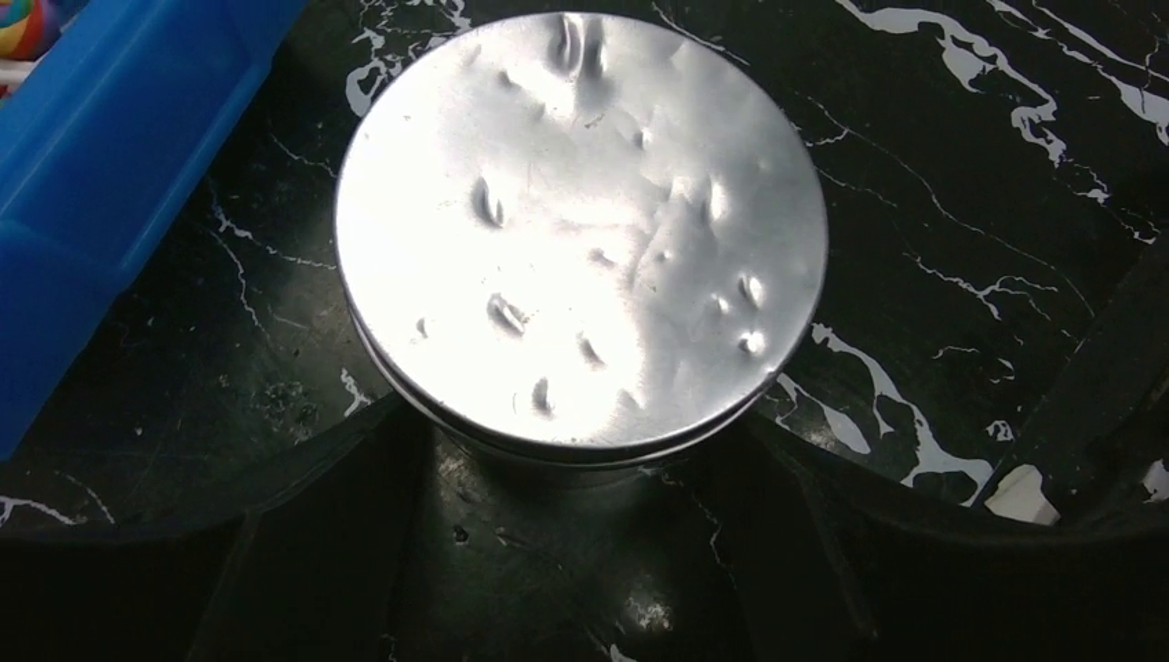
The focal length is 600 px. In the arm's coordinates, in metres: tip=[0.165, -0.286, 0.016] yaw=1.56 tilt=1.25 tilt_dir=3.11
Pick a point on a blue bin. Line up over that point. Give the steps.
Blue bin: at (123, 111)
Going straight down, the gripper lands at: (564, 407)
Error right in the picture ≈ -0.095 m
Error up in the picture ≈ 0.050 m
Picture right, in the arm's axes = (cos(yaw), sin(yaw)) = (cos(1.56), sin(1.56)) = (0.011, 1.000)
Picture up, in the arm's axes = (-sin(yaw), cos(yaw)) = (-1.000, 0.011)
Move = error right · picture right + error up · picture up = -0.095 · (0.011, 1.000) + 0.050 · (-1.000, 0.011) = (-0.051, -0.094) m
Goal = tip + move = (0.165, -0.286) + (-0.051, -0.094) = (0.114, -0.380) m
Length of the move = √((-0.051)² + (-0.094)²) = 0.107 m
Lined up before moving (within 0.02 m)? 0.107 ≥ 0.02, so no
